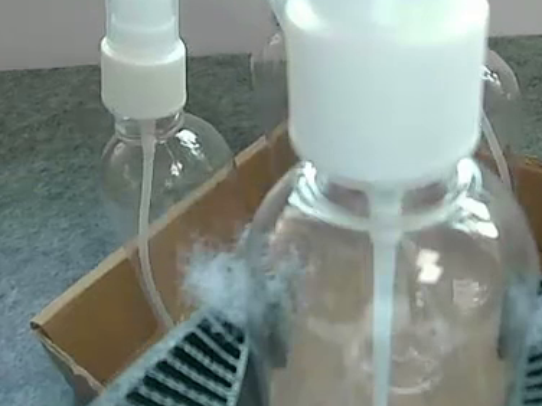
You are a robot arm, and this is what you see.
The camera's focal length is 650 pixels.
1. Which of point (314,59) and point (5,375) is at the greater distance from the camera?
point (5,375)
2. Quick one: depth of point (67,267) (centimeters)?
30.2
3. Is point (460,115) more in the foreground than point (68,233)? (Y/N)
Y
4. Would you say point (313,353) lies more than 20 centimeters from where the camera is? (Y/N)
N
